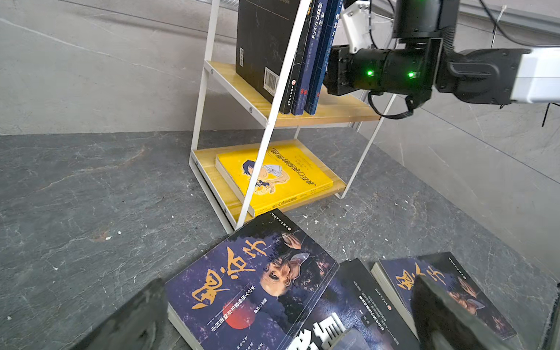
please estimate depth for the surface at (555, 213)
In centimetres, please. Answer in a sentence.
The camera is 60 cm from the surface at (555, 213).
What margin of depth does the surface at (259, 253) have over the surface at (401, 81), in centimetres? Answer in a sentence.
That's about 6 cm.
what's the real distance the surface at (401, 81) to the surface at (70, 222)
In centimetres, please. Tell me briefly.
approx 49 cm
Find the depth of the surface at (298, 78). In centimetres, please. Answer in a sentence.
The camera is 30 cm from the surface at (298, 78).
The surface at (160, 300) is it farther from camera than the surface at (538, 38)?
No
